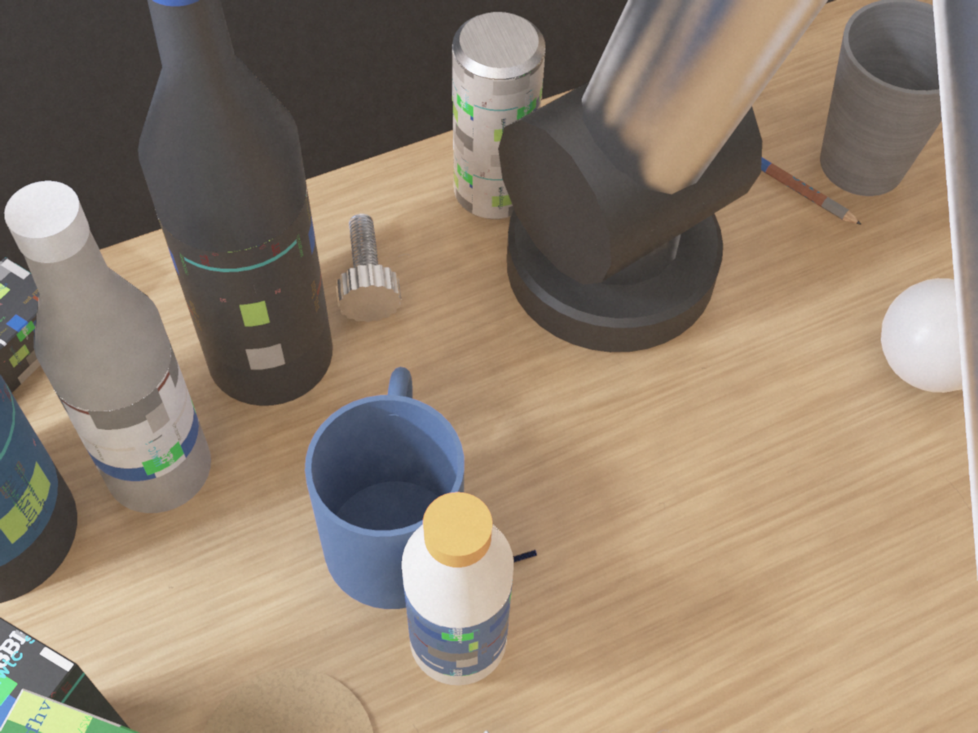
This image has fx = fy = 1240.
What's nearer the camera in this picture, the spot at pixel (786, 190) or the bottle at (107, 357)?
The bottle at (107, 357) sits closer.
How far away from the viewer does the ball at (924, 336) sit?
That's 699mm.
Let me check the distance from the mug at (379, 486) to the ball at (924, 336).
Just about 319mm.
